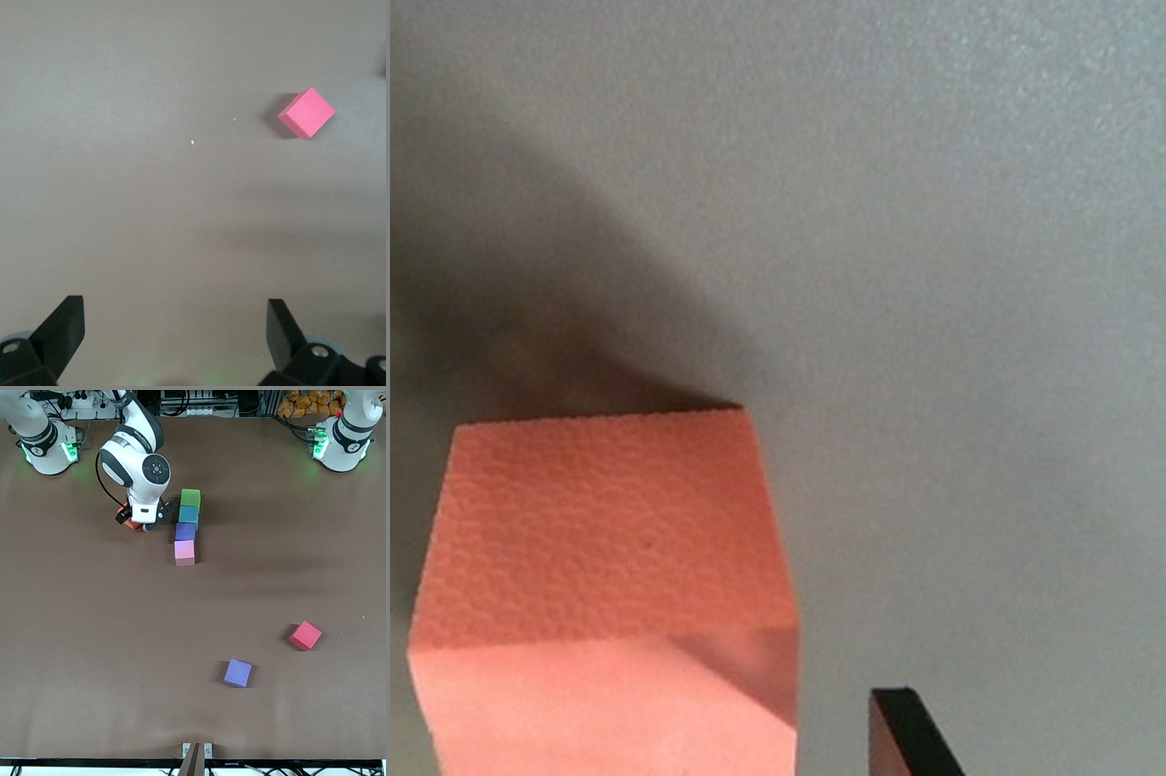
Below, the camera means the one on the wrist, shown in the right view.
distance from camera to the orange block located at (607,639) (m) ... 0.132
gripper-frame in-plane fingertip move to the orange block located at (607,639) (m; positive means left and down) ... (-0.003, -0.024)
